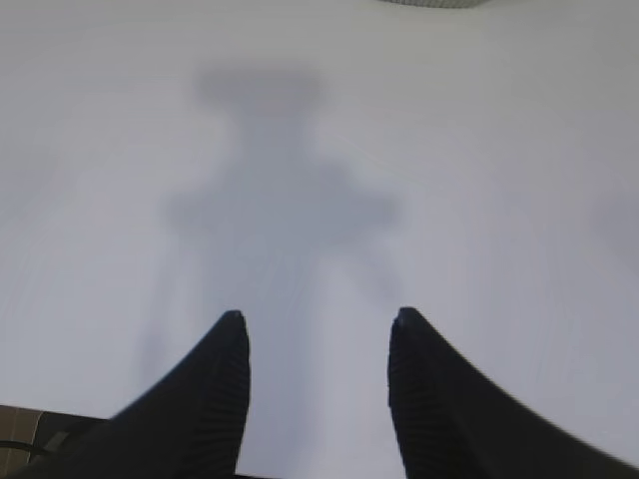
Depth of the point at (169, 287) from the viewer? around 0.362 metres
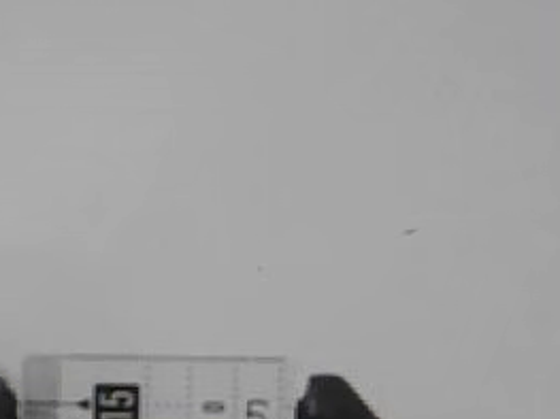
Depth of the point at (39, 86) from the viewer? around 0.601 metres
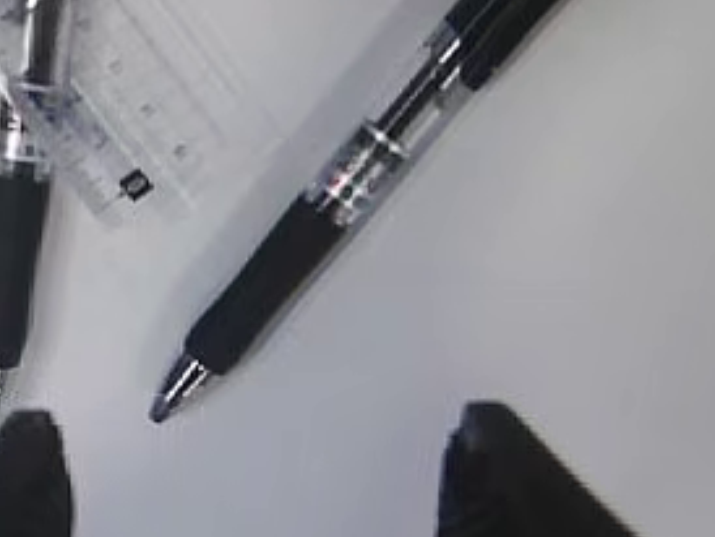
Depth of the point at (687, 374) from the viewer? around 0.258 metres
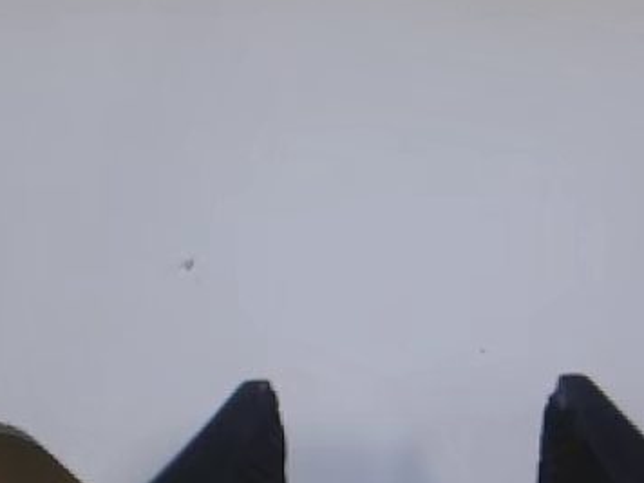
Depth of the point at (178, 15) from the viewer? around 0.446 metres
